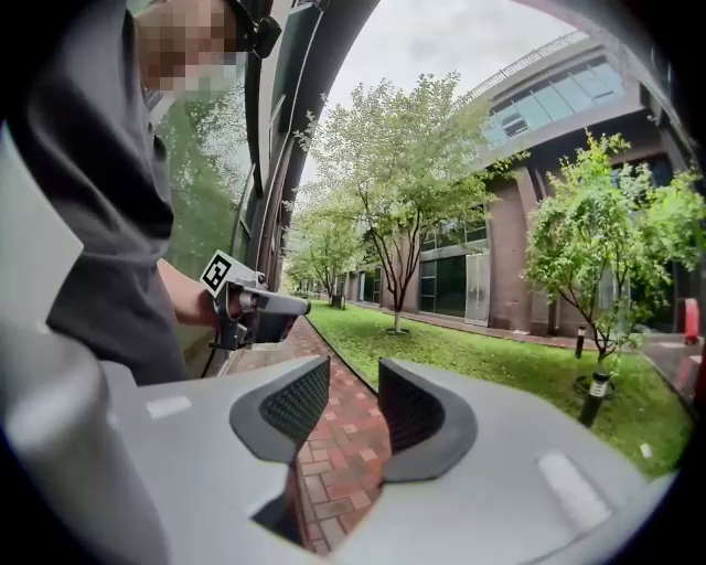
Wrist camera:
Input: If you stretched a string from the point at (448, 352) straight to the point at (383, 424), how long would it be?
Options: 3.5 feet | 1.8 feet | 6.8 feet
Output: 6.8 feet
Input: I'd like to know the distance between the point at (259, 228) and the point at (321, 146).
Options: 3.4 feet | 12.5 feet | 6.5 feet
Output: 6.5 feet
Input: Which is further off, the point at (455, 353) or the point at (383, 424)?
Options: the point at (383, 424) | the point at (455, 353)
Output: the point at (455, 353)
